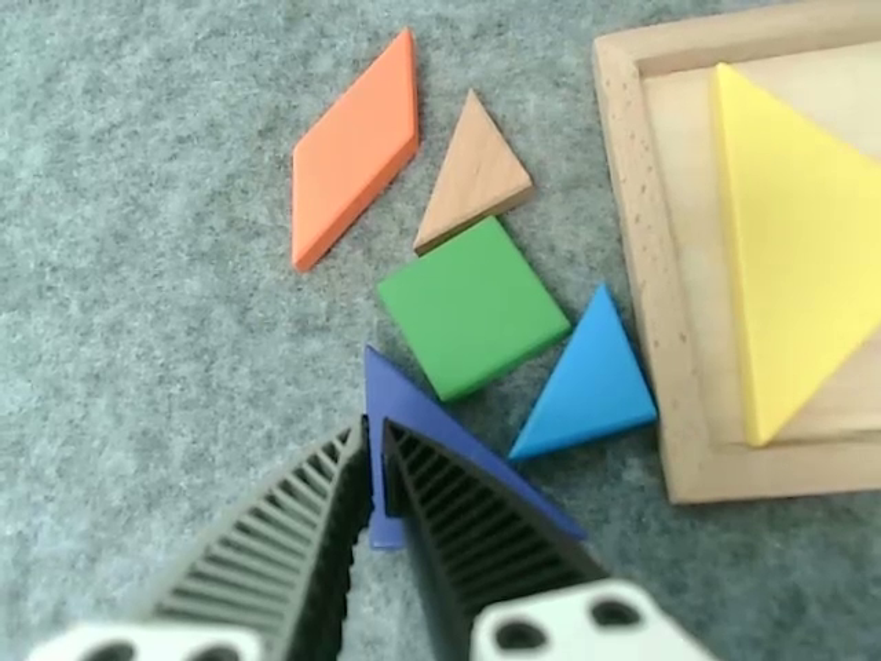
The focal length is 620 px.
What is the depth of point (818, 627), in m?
0.135
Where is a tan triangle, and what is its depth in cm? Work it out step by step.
Pixel: (471, 178)
Opposite edges: (440, 170), (524, 200)
Apparent span = sqrt((524 - 440)^2 + (200 - 170)^2) = 89 px
True span ≈ 2.4 cm
Depth = focal length * true span / apparent span = 620 * 2.4 / 89 = 16.7 cm
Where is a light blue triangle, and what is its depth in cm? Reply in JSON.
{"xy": [591, 384], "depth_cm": 13.7}
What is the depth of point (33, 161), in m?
0.192
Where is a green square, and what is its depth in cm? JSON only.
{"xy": [471, 307], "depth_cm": 14.9}
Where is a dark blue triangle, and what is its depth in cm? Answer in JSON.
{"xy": [397, 395], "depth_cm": 14.3}
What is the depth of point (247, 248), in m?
0.174
